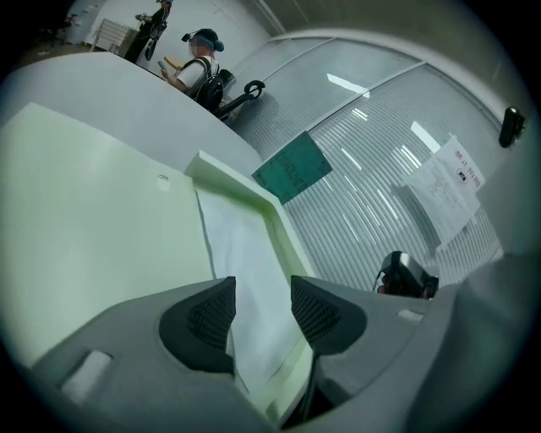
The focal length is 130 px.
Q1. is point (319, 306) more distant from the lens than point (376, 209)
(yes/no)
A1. no

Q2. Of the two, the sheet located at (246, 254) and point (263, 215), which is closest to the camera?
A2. the sheet located at (246, 254)

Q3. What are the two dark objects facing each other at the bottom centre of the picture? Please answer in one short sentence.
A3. They are the fingers of a gripper.

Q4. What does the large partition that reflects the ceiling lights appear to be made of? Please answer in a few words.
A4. Glass, apparently with blinds behind it

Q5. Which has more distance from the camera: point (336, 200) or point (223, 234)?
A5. point (336, 200)

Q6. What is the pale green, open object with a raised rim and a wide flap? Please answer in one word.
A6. Box

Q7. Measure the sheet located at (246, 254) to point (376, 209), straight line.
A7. 555 millimetres

